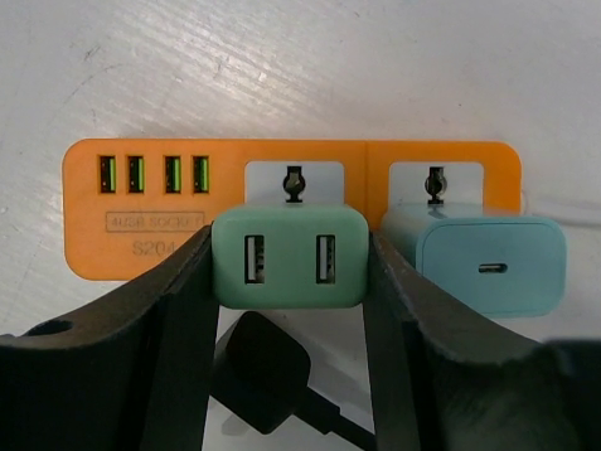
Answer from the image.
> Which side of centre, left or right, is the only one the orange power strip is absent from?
right
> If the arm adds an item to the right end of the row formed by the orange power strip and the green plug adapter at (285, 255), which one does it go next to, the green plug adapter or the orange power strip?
the green plug adapter
